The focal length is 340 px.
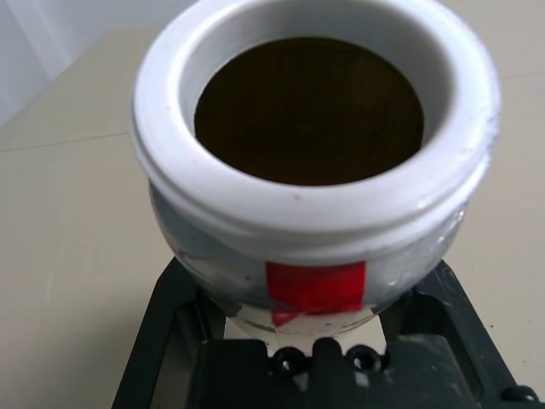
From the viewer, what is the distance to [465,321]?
2.88 inches

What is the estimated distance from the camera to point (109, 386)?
181 mm

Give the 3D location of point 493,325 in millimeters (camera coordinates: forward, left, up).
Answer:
(186, -123, -67)

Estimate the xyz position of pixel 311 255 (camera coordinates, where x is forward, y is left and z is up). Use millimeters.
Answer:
(50, -6, -7)

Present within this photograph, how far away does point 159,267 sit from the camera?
239 mm

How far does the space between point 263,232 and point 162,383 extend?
0.144 feet

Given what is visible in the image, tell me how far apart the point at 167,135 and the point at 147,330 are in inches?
1.81

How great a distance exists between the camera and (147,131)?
2.14 inches

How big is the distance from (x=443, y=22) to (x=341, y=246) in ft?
0.155

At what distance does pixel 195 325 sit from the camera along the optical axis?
0.280 feet

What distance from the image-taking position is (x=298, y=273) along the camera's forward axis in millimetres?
55

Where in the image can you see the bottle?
[315, 163]

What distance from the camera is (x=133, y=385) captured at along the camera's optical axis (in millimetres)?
66

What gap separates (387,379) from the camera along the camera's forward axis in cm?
5.6

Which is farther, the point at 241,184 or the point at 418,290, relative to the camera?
the point at 418,290
